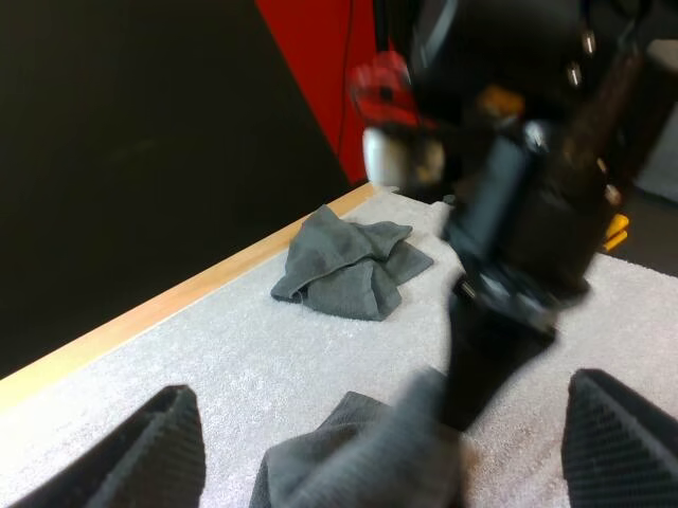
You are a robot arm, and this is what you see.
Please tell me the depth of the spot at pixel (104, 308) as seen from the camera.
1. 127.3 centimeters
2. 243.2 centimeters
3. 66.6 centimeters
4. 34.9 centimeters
1

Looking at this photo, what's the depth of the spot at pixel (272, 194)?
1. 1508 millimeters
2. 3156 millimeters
1

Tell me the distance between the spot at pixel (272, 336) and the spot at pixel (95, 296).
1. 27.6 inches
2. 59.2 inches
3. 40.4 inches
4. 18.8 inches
1

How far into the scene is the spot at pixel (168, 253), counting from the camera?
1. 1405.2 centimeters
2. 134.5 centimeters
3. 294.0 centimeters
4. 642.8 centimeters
2

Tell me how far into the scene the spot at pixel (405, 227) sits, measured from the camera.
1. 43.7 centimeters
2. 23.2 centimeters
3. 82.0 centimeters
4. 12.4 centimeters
3

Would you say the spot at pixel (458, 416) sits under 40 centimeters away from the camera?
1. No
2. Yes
2

